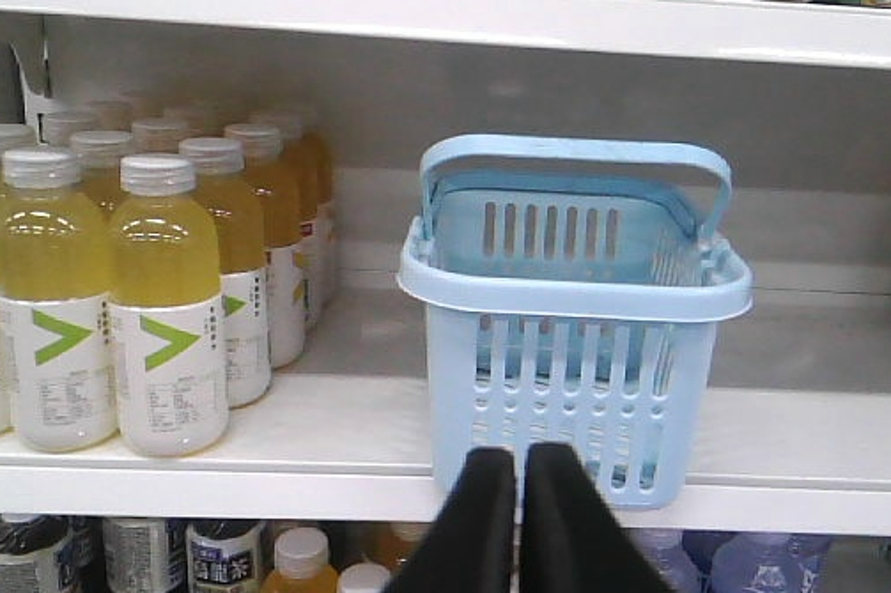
- Would a move to the left bring the gripper in line with the basket at pixel (578, 315)? Answer yes or no. Don't guess: give 'None' if it isn't shown.
- no
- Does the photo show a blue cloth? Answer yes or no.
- no
